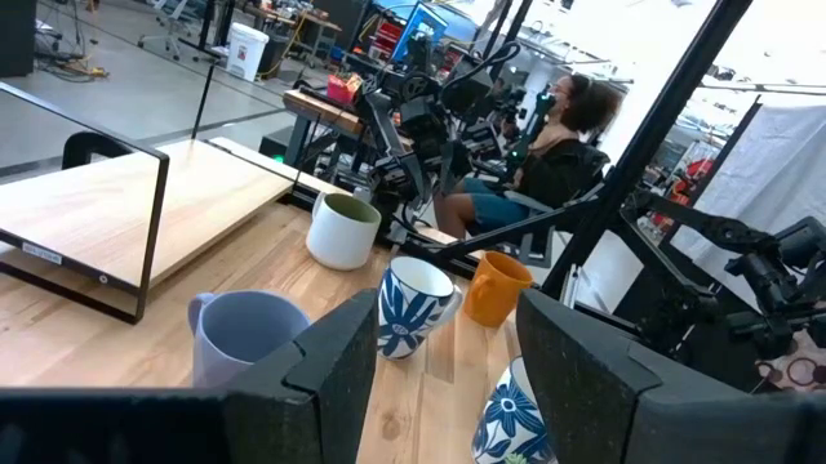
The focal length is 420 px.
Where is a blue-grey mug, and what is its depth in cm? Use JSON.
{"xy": [245, 321], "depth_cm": 36.6}
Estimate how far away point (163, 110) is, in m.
3.43
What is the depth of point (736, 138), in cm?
273.4
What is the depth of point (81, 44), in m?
3.92
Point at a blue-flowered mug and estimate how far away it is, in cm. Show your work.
Pixel: (420, 297)
Edges: (381, 282), (429, 330)
Apparent size = sqrt((429 - 381)^2 + (330 - 282)^2) = 68 px
Actual size: about 7.6 cm
Distance = focal length * actual size / apparent size = 420 * 7.6 / 68 = 46.9 cm
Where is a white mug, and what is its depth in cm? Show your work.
Pixel: (342, 232)
Edges: (313, 222), (372, 242)
Apparent size = sqrt((372 - 313)^2 + (242 - 222)^2) = 62 px
Actual size: about 9.3 cm
Distance = focal length * actual size / apparent size = 420 * 9.3 / 62 = 63.0 cm
